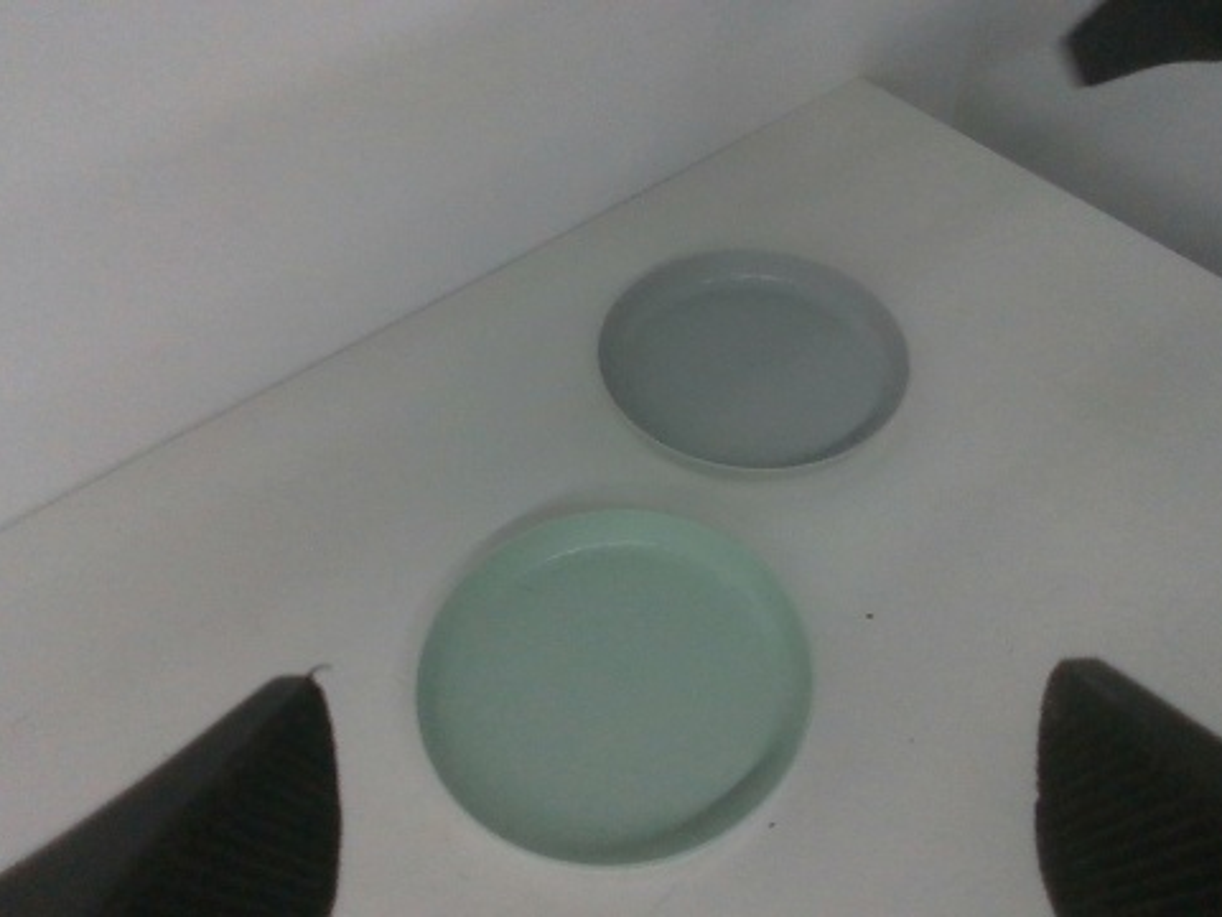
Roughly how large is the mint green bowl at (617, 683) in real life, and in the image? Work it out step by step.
True size ≈ 18.8 cm
Edges: (418, 687), (808, 687)
Size in the image = 808 - 418 = 390 px
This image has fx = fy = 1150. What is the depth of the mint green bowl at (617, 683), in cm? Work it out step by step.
Depth = focal length · true size / size in the image = 1150 · 18.8 / 390 = 55.4 cm
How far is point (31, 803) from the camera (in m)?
0.53
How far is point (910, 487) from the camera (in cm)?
65.3
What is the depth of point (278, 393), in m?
0.71
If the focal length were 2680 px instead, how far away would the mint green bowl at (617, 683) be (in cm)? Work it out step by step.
Depth = focal length · true size / size in the image = 2680 · 18.8 / 390 = 129.2 cm
